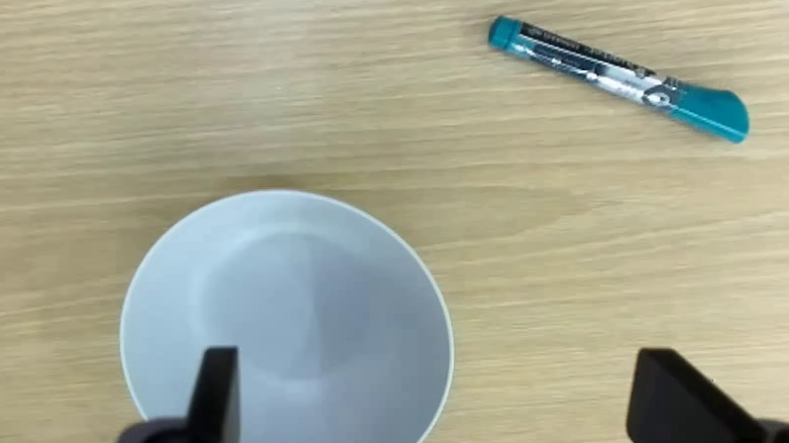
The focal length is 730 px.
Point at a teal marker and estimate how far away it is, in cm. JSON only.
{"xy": [711, 109], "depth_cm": 36.5}
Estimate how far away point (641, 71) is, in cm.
36.3
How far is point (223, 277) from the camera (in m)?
0.406
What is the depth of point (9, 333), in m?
0.452
